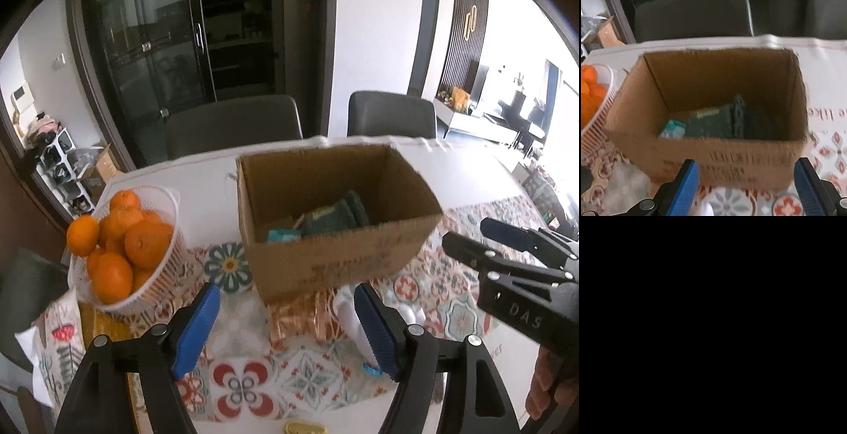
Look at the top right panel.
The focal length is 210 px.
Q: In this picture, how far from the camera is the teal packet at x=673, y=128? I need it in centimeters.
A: 35.3 centimeters
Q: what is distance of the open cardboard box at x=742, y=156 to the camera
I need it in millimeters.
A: 204 millimeters
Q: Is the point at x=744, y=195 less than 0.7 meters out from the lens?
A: yes
